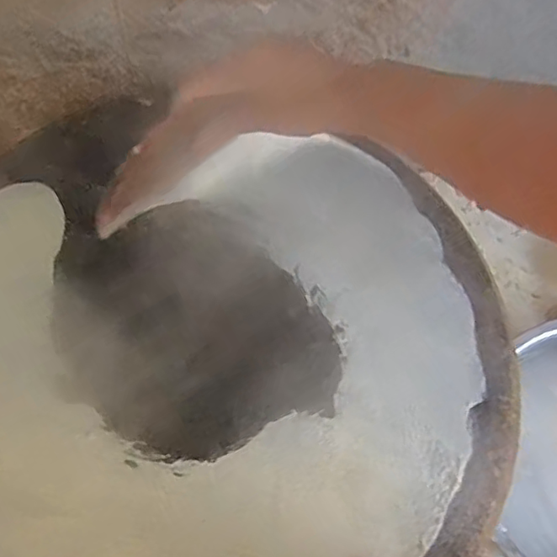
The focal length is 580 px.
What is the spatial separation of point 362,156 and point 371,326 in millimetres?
164

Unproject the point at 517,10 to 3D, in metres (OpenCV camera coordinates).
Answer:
(0.246, -0.276, 0.691)

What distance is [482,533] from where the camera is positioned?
0.463m

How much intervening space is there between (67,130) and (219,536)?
406mm

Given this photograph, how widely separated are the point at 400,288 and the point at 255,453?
7.71 inches

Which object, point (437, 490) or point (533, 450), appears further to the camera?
point (533, 450)

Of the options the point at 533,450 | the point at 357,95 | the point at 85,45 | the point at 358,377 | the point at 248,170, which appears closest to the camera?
the point at 357,95

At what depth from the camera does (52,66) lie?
656 millimetres

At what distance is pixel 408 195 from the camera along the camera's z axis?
57.1 cm

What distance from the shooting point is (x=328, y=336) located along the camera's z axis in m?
0.503

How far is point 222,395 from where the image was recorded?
0.472m

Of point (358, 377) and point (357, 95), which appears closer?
point (357, 95)

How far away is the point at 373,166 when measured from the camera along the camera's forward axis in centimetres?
57.3

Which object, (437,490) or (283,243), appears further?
(283,243)

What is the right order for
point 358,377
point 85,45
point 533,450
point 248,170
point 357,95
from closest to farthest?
point 357,95 → point 358,377 → point 248,170 → point 85,45 → point 533,450

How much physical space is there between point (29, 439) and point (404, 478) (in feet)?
1.005

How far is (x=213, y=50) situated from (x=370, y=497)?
481 millimetres

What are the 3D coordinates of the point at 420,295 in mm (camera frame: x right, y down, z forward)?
(123, 17, 534)

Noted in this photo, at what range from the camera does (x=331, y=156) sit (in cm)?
56.4

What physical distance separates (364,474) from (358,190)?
255 mm

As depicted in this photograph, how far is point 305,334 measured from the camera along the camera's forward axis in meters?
0.501

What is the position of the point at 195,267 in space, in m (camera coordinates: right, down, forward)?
(-0.072, -0.008, 0.501)

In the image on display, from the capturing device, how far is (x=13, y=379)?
1.521 ft
